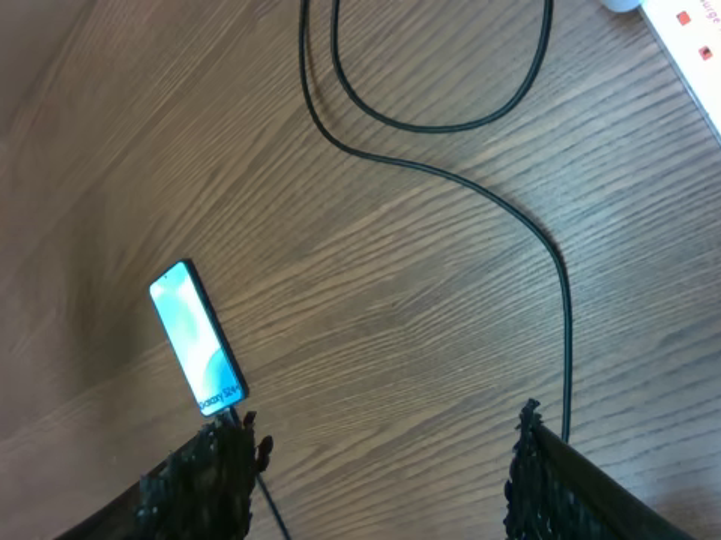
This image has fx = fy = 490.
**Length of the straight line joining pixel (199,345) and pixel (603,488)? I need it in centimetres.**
Approximately 50.0cm.

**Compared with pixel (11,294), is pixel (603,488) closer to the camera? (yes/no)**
Yes.

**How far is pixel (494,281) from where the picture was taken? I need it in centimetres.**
Approximately 35.0cm.

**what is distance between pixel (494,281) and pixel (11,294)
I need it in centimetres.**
Approximately 73.0cm.

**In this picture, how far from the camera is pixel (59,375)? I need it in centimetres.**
Approximately 69.9cm.

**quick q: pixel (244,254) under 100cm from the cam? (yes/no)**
Yes.

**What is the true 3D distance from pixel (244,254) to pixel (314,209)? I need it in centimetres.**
Approximately 9.7cm.

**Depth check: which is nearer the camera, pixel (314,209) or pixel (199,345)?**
Pixel (314,209).

